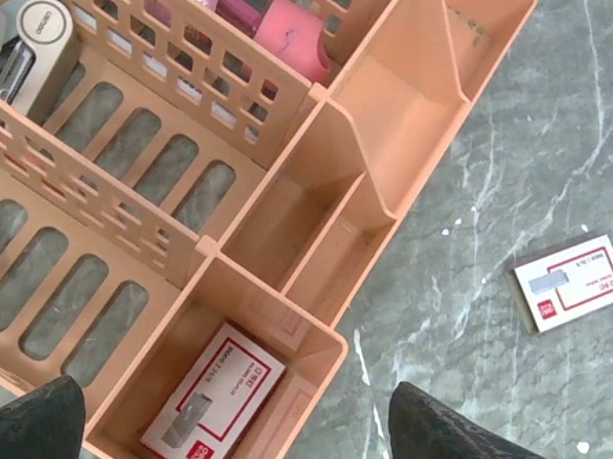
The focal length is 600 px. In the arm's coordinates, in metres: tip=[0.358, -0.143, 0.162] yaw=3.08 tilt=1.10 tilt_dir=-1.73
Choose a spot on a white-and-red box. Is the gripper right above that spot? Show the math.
White-and-red box: pixel (222, 393)
Where the gripper would land: (187, 414)
Error right in the image ~ 0.015 m
Error up in the image ~ 0.010 m
Image right, in the arm's axes = (cos(yaw), sin(yaw)) = (cos(3.08), sin(3.08)) = (-0.998, 0.062)
Image up, in the arm's axes = (-sin(yaw), cos(yaw)) = (-0.062, -0.998)
Move = error right * image right + error up * image up = 0.015 * (-0.998, 0.062) + 0.010 * (-0.062, -0.998) = (-0.016, -0.009) m
New position = tip + move = (0.358, -0.143) + (-0.016, -0.009) = (0.342, -0.152) m
Length of the move = sqrt((-0.016)**2 + (-0.009)**2) = 0.018 m
Lined up (within 0.02 m)? 0.018 < 0.02, so yes
